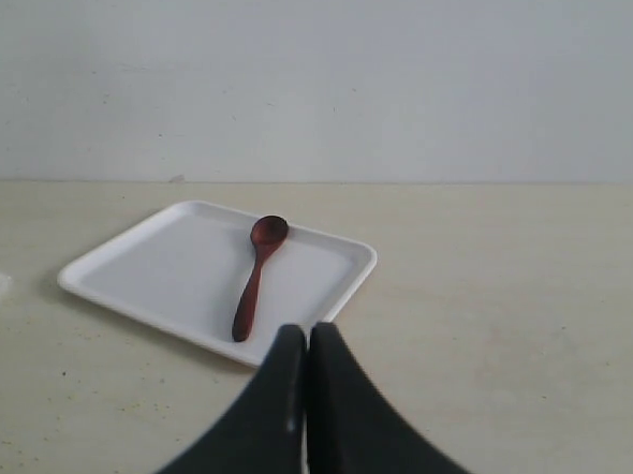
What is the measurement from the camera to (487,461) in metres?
0.331

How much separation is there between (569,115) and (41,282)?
1.978ft

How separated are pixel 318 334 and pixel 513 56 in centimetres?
57.8

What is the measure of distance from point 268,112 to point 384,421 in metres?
0.596

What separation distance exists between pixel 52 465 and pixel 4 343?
14.2 cm

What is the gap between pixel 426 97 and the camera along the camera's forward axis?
624 millimetres

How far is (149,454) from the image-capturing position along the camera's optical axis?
33.9 centimetres

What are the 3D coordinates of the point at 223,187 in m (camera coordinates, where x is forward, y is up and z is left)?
(0.685, 0.065, 0.121)

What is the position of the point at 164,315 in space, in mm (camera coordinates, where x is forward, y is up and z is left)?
(455, -67, 130)

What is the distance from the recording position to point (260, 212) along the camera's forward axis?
2.036 ft

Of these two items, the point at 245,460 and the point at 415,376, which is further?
the point at 415,376

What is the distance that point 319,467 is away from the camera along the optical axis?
3.50 inches

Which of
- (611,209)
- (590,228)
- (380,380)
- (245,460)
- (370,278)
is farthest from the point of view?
(611,209)

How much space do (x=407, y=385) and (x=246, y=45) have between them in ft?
1.372

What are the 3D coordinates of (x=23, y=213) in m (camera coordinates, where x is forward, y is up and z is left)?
(0.627, 0.028, 0.348)

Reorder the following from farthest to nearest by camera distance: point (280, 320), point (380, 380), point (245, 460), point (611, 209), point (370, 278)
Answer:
1. point (611, 209)
2. point (370, 278)
3. point (280, 320)
4. point (380, 380)
5. point (245, 460)

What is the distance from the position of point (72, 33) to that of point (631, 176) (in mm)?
696

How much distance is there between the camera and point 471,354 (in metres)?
0.412

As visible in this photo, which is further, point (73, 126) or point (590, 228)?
point (73, 126)

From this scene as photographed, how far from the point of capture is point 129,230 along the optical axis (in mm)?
566

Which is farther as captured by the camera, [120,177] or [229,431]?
[120,177]

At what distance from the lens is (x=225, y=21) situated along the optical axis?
1.932ft

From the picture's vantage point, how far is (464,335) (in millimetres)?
432
